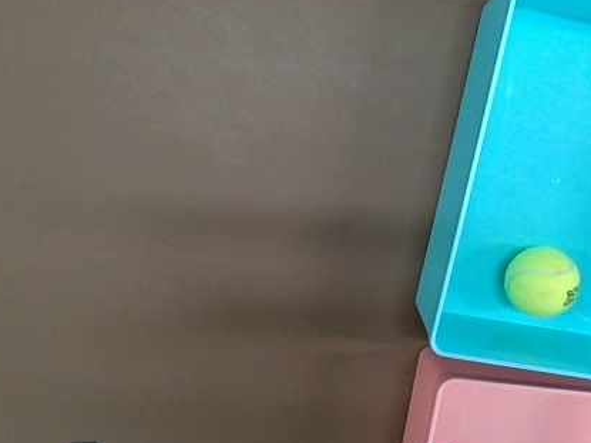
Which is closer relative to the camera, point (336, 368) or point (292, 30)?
point (292, 30)

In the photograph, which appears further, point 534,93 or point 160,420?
point 160,420

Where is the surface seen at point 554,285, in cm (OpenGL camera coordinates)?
(23.7, -5.9, -49.6)

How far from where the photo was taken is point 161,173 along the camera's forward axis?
53.4 centimetres

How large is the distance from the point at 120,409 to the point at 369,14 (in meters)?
0.466

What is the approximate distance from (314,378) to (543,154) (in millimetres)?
322

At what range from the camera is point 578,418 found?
585mm

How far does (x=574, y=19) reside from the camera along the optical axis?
0.523m

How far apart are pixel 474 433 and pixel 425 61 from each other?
392mm

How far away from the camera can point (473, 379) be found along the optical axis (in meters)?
0.472

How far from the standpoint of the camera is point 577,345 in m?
0.543

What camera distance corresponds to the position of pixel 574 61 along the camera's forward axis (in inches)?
20.79

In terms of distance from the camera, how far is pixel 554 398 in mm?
580

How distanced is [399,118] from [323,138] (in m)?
0.074

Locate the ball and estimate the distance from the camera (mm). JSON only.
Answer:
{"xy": [541, 281], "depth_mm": 498}

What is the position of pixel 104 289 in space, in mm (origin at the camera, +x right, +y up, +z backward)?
(-191, -69, -550)

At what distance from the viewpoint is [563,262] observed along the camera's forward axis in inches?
19.80
